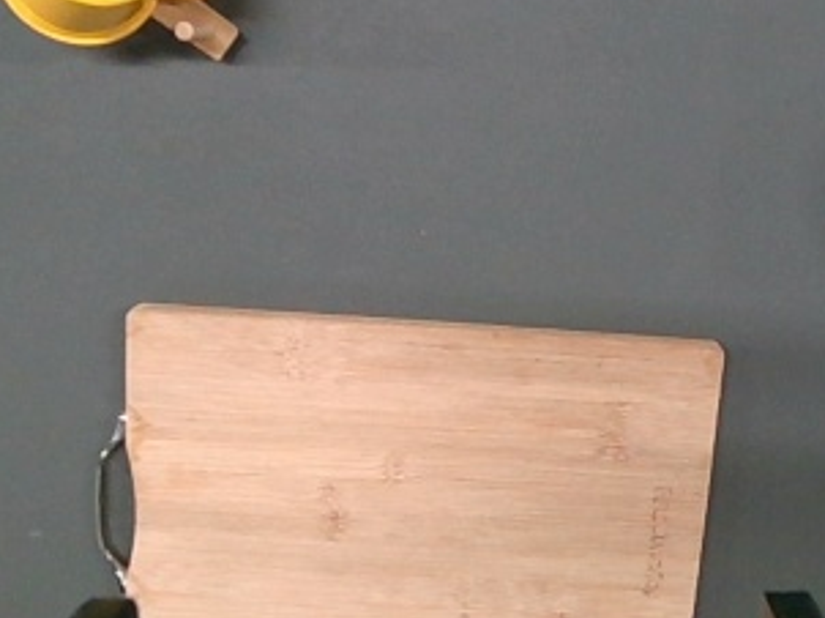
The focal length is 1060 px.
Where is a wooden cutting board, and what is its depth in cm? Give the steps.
Pixel: (400, 512)
Edge pixels: (139, 501), (700, 537)
Size in pixels = √((700 - 139)² + (537 - 501)²) = 562 px
True size ≈ 32.2 cm
Depth = focal length × true size / size in pixels = 1060 × 32.2 / 562 = 60.7 cm
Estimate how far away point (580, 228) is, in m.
0.589
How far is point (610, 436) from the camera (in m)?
0.598
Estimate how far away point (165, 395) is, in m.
0.588
